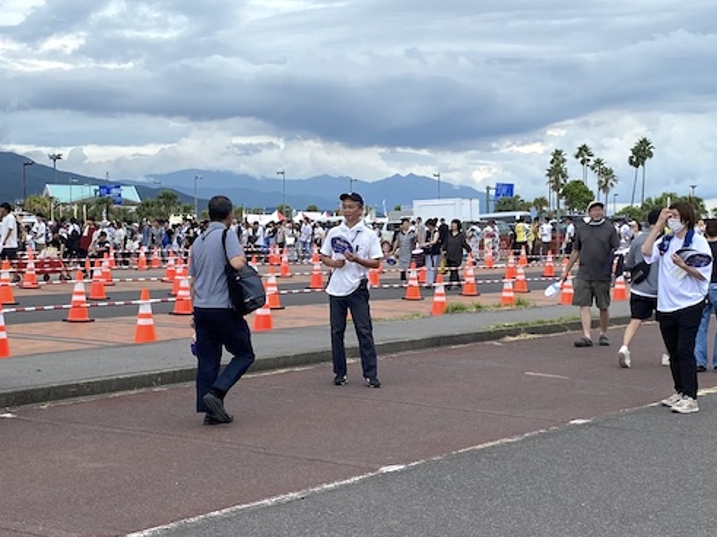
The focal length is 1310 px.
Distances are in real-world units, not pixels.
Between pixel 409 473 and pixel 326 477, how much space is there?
21.1 inches

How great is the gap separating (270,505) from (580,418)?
424cm

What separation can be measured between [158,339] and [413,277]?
12048mm

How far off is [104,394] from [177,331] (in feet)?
20.4

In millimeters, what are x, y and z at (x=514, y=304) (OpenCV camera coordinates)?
(2877, 665, 24108)

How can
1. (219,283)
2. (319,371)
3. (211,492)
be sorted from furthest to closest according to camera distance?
1. (319,371)
2. (219,283)
3. (211,492)

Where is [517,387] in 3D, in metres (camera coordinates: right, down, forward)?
(1.58, 1.18, 12.95)

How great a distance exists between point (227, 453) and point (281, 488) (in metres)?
1.30

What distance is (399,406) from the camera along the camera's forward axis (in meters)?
11.5

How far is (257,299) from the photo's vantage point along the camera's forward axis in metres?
10.4

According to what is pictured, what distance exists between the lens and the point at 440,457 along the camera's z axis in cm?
885

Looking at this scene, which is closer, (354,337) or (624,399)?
(624,399)

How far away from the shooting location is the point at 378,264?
12.2 metres

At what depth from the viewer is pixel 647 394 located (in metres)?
12.4

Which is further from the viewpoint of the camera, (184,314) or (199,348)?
(184,314)

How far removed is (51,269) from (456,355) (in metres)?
21.9

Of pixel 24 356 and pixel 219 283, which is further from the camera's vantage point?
pixel 24 356

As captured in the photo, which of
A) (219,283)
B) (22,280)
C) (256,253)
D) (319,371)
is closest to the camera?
(219,283)

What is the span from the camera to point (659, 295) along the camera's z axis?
11.7m

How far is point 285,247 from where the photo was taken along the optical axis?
44742 mm

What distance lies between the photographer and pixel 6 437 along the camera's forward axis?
9568 millimetres

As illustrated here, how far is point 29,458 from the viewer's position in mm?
8680

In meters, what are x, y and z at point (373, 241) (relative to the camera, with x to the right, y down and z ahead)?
(0.14, -0.25, 12.37)
